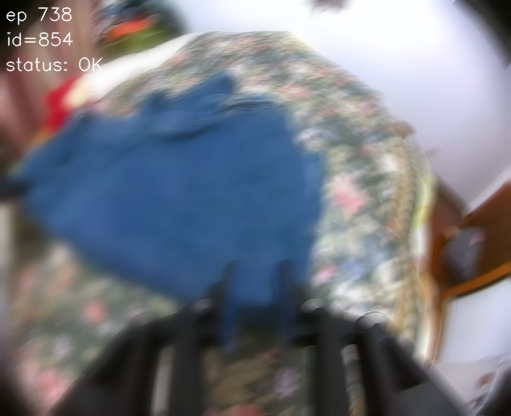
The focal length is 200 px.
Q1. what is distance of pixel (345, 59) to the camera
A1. 83.1 cm.

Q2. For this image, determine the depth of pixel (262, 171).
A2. 19.3 cm.

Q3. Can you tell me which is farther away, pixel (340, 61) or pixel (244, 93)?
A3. Pixel (340, 61).

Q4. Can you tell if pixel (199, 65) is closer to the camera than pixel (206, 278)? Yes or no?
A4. No.

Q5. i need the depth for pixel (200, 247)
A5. 15.1 cm.

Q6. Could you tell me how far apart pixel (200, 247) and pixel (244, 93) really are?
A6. 25.7 cm.

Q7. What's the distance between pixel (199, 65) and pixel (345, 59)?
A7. 100.2 cm.

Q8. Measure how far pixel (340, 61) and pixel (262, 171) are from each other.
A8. 123.8 cm.

